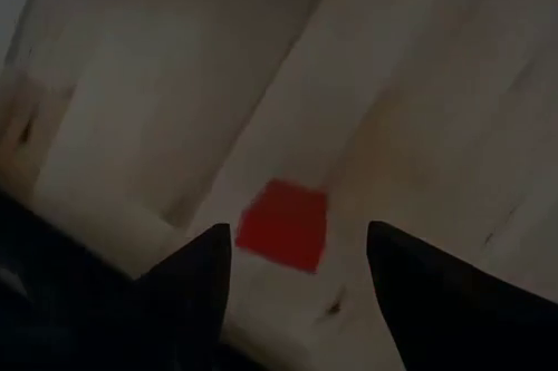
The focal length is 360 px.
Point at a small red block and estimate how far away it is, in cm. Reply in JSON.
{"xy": [286, 226], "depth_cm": 13.8}
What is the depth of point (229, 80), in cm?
18.4
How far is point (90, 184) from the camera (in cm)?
21.0
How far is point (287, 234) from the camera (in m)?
0.138
